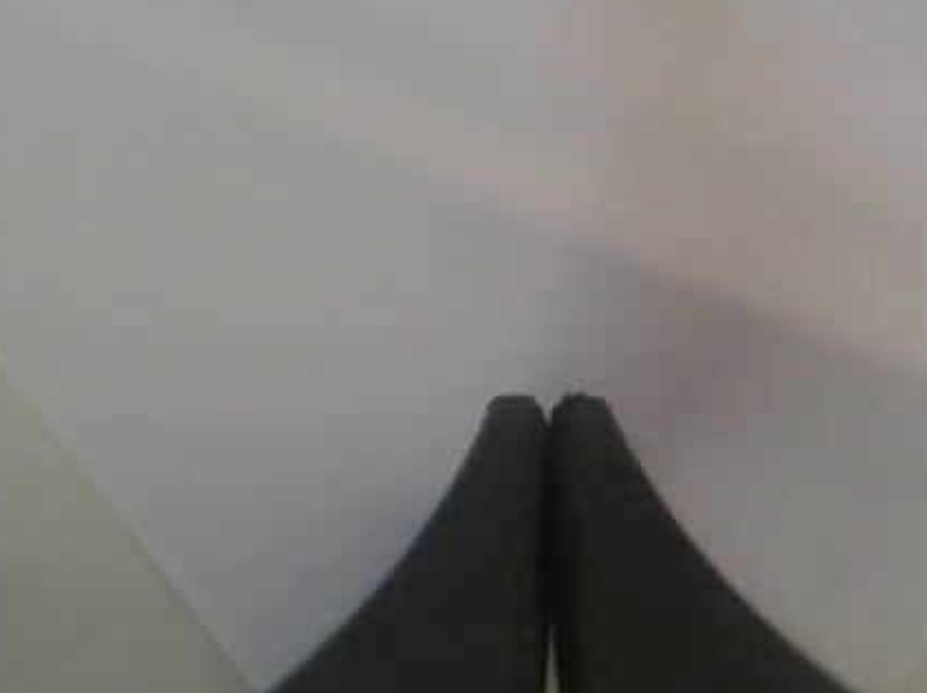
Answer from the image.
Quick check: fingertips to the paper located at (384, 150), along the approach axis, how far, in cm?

3.5

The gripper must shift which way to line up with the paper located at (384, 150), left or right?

left

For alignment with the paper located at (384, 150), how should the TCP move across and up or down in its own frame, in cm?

2.1 to the left, 2.6 up

